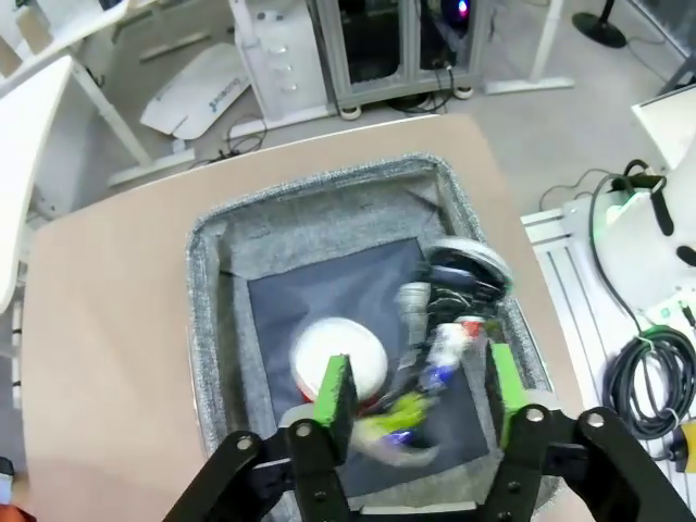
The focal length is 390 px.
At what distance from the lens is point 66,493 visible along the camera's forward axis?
0.293 m

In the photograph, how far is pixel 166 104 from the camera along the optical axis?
1.671m

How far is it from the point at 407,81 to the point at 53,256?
136.4 centimetres

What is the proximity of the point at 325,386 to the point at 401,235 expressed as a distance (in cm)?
24.1

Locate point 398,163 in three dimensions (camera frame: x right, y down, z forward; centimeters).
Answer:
(4.0, -8.3, 30.8)

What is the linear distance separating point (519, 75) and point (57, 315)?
191.0 cm

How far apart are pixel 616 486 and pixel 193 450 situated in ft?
1.094

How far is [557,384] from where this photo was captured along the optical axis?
301 millimetres

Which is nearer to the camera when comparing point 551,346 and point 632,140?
point 551,346

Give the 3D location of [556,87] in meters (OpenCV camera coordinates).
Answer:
(0.966, -0.834, 1.526)

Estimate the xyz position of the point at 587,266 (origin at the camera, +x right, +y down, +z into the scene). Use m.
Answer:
(0.327, 0.000, 0.471)

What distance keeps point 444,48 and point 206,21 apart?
154.9 centimetres

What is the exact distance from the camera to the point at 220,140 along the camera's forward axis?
1575mm

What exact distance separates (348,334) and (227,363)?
0.436ft

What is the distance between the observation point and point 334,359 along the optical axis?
5.53 inches

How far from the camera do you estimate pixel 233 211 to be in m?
0.312

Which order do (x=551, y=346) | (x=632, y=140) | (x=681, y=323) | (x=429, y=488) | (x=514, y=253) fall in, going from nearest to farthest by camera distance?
1. (x=429, y=488)
2. (x=551, y=346)
3. (x=514, y=253)
4. (x=681, y=323)
5. (x=632, y=140)

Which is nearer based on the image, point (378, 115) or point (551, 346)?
point (551, 346)

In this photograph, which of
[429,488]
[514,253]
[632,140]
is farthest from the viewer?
[632,140]

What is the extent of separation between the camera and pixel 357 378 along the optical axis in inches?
7.69

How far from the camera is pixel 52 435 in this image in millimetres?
319

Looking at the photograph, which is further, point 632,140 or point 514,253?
point 632,140

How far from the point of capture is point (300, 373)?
20.0 cm
